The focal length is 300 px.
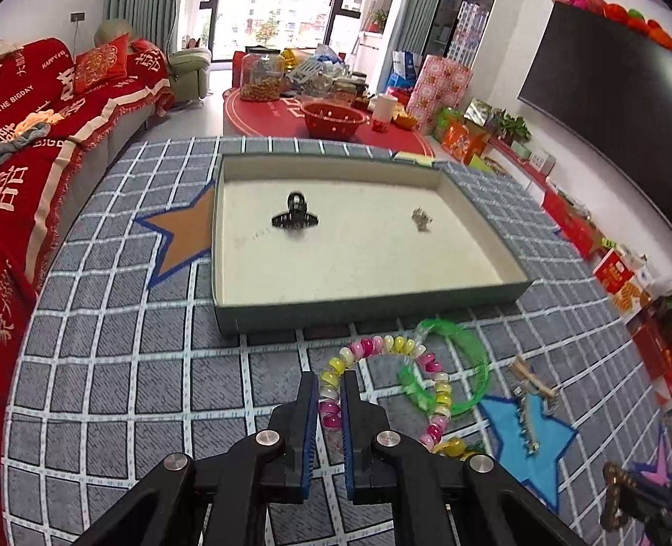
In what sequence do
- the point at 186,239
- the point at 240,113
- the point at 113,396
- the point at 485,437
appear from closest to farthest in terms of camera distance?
the point at 113,396 → the point at 485,437 → the point at 186,239 → the point at 240,113

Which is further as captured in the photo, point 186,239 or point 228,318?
point 186,239

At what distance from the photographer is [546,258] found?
367 millimetres

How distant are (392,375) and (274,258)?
132mm

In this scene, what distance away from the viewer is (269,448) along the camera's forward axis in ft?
0.223

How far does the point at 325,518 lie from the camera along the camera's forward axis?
0.404 feet

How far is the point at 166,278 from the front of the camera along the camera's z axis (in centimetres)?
21.2

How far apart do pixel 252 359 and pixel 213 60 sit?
4768mm

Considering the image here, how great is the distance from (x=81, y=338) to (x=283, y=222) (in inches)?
7.93

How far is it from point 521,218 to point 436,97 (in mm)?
2306

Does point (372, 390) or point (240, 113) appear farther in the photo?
point (240, 113)

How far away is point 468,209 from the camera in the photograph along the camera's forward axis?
0.344m

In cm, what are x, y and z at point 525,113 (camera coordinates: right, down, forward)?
(153.5, -135.3, 183.6)

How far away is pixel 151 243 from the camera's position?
0.234m

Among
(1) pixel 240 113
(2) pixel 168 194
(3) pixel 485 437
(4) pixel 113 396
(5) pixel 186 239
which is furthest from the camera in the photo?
(1) pixel 240 113

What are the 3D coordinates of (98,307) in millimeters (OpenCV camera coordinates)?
(-188, 22, 180)

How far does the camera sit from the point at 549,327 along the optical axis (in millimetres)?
265

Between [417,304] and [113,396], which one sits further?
[417,304]

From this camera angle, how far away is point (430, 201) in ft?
1.228

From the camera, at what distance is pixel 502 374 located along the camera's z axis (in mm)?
213

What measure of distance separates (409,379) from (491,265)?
0.196 m

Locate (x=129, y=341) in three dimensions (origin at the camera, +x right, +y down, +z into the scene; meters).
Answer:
(-0.145, 0.044, 0.169)
